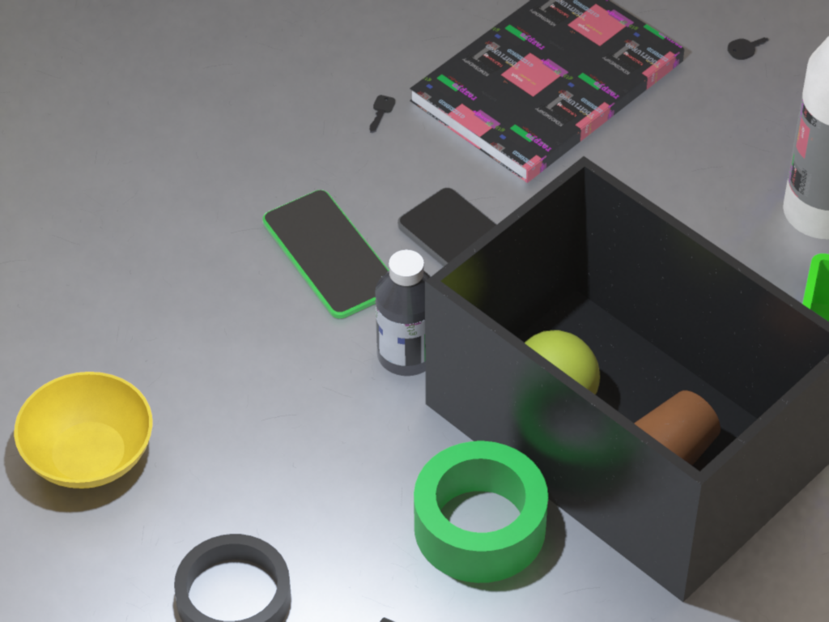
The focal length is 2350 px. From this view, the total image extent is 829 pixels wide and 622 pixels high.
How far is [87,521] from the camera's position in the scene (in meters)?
2.024

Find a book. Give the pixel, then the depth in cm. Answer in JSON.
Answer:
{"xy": [546, 79], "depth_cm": 233.7}

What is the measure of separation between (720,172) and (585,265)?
21.5 cm

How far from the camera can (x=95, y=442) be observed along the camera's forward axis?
207.3cm

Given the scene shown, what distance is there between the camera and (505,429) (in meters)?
2.021

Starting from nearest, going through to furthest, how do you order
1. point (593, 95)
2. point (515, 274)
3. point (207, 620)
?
point (207, 620), point (515, 274), point (593, 95)

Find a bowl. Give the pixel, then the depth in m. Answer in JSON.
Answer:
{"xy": [83, 429], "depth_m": 2.082}

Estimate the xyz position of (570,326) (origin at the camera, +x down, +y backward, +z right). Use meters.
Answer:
(0.014, -2.156, 0.143)

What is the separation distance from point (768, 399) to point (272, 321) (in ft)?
1.503

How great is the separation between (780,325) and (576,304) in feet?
0.818

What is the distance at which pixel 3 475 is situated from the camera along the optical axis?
2056 mm

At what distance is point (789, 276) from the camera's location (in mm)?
2197

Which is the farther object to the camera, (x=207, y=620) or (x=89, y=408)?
(x=89, y=408)

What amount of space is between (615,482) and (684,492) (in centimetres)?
8.6

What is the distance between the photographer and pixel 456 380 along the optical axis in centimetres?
203.5

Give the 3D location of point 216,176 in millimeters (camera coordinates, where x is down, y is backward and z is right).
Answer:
(-131, -2281, -192)

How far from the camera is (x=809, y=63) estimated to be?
210.9cm

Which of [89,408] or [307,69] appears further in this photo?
[307,69]

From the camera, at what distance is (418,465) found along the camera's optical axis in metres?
2.061
